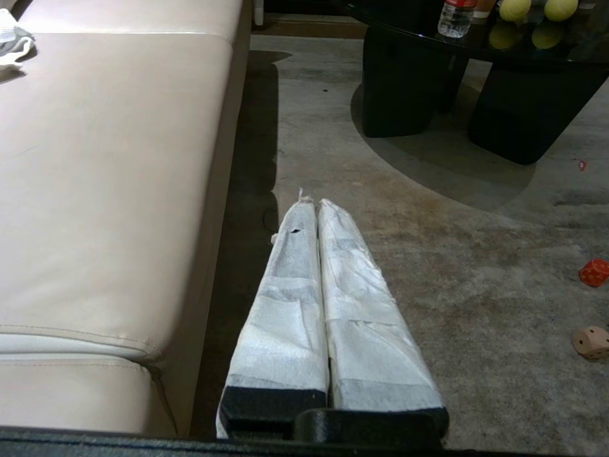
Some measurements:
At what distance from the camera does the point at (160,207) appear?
From where the picture was taken, the point at (160,207) is about 48 cm away.
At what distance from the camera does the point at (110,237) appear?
From where the picture was taken, the point at (110,237) is about 43 cm away.
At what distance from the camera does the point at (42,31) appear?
From where the picture was taken, the point at (42,31) is about 85 cm away.
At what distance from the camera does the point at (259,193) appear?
From where the picture was taken, the point at (259,193) is about 118 cm away.
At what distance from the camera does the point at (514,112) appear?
From where the picture was taken, the point at (514,112) is about 132 cm away.
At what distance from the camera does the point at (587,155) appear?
From where the picture was taken, the point at (587,155) is about 147 cm away.
